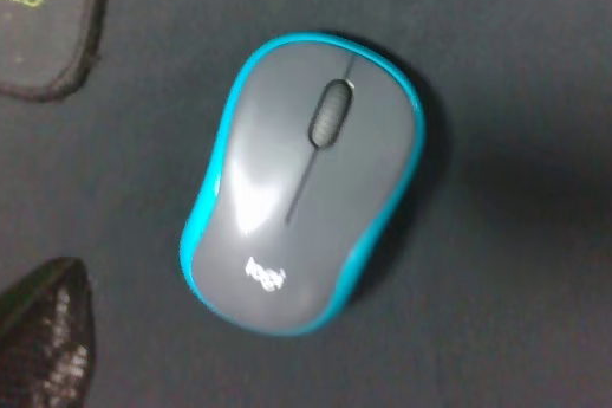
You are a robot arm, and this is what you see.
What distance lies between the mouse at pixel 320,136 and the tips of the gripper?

About 3.4 in

